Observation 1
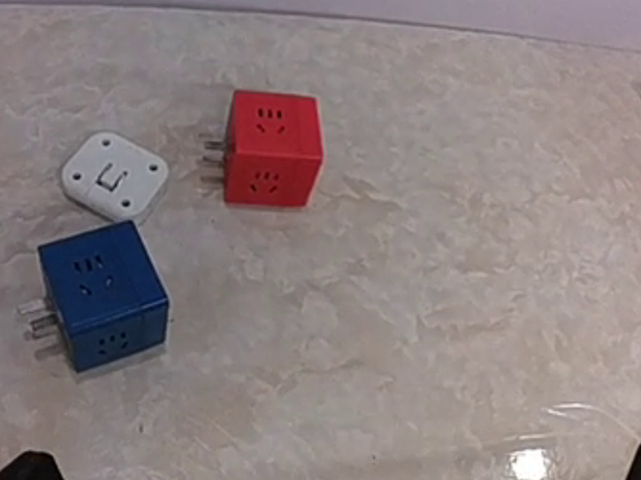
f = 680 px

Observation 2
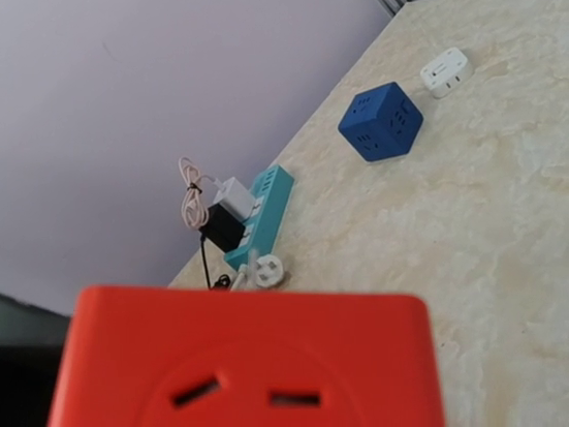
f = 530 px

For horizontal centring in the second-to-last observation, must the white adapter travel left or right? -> right
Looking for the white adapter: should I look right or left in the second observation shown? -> right
